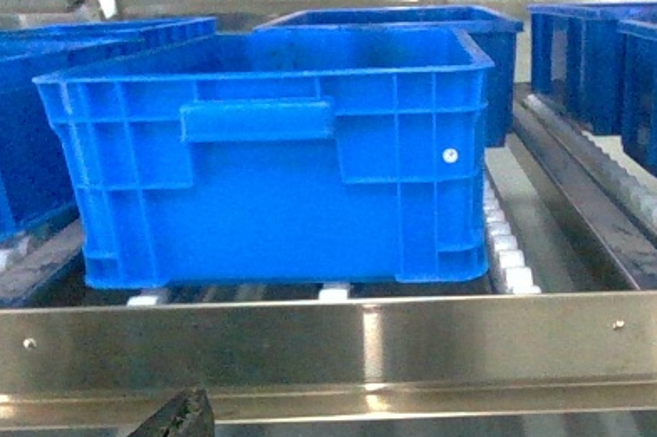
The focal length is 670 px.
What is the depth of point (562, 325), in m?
0.460
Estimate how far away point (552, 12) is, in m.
1.084
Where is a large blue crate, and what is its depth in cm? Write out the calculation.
Pixel: (287, 154)
Edges: (67, 161), (481, 152)
Span in the image = sqrt((481 - 67)^2 + (161 - 152)^2) = 414 px
Real span: about 29.6 cm
Distance = focal length * real span / span in the image = 670 * 29.6 / 414 = 47.9 cm
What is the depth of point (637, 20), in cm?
85.6
